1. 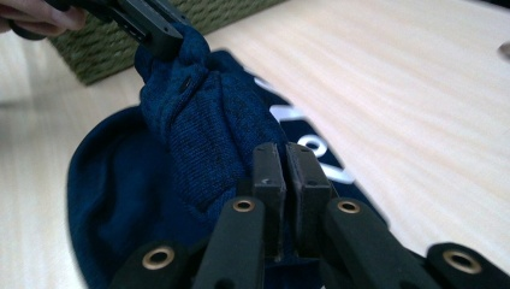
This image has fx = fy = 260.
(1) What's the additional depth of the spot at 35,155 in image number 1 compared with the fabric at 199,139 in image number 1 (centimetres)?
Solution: 14.0
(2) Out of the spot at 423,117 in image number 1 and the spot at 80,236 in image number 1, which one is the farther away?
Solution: spot at 423,117 in image number 1
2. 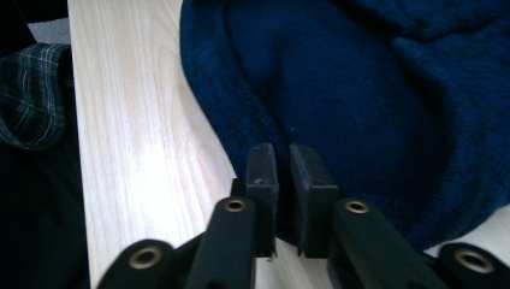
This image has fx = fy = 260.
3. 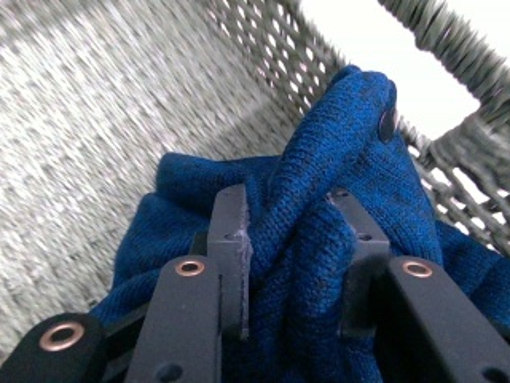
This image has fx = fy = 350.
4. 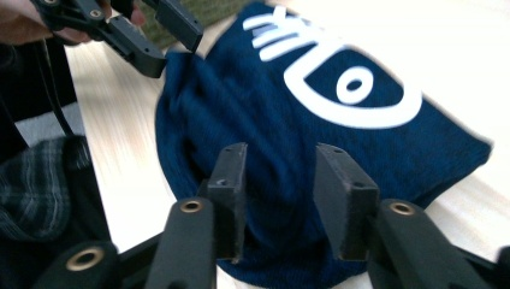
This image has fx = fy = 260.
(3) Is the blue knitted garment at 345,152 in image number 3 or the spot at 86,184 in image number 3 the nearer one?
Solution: blue knitted garment at 345,152 in image number 3
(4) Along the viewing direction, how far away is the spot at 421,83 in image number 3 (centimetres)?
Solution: 24.3
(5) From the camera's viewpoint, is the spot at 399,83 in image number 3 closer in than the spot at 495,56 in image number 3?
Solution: no
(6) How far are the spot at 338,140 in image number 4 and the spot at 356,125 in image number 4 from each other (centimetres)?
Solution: 1.3
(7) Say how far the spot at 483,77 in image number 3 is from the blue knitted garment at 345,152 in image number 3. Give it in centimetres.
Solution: 5.5
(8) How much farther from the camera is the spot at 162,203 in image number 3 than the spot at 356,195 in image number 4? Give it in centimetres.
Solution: 6.0
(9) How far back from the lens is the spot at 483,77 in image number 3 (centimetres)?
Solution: 10.8
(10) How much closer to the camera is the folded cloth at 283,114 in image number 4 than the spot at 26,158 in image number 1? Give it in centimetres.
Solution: 9.9
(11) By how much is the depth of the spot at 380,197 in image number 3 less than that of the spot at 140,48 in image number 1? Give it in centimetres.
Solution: 9.2
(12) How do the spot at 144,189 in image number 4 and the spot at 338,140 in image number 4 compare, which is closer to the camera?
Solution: spot at 338,140 in image number 4
